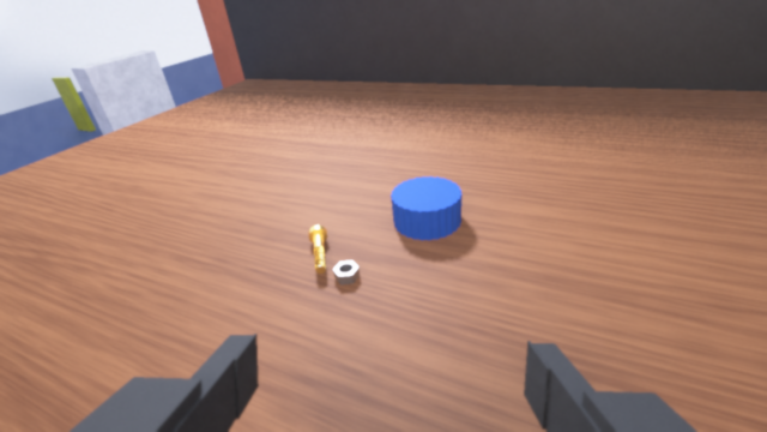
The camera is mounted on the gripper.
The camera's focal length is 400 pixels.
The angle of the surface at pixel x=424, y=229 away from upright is 0°.
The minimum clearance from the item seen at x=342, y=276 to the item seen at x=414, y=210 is 0.055 metres.
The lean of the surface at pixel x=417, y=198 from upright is 90°.
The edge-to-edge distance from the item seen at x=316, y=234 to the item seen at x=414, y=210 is 0.057 metres.
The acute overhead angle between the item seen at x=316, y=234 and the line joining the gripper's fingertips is 78°.
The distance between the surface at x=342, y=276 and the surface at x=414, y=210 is 0.076 metres.
